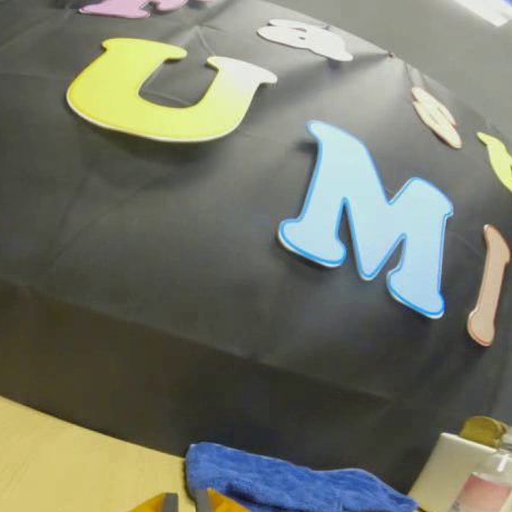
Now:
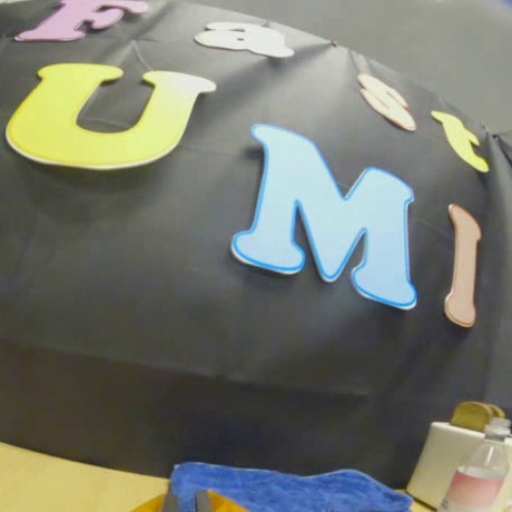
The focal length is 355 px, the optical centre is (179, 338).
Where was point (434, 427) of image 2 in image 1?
[443, 438]
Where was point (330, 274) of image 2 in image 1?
[367, 273]
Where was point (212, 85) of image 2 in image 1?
[273, 77]
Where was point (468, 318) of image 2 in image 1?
[487, 337]
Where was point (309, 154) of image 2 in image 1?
[361, 155]
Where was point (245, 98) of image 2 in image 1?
[303, 94]
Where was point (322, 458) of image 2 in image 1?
[333, 453]
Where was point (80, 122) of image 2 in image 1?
[142, 94]
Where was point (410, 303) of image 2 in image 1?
[437, 313]
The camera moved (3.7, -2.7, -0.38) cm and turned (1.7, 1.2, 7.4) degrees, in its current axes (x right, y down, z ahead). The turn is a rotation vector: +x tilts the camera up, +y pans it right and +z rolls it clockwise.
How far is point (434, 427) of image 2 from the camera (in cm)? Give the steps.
In image 1: (443, 438)
Lens distortion: too large to triangulate
Estimated depth ≈ 52.7 cm
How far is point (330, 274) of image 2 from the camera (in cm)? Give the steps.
In image 1: (367, 273)
Lens distortion: too large to triangulate
Estimated depth ≈ 55.1 cm
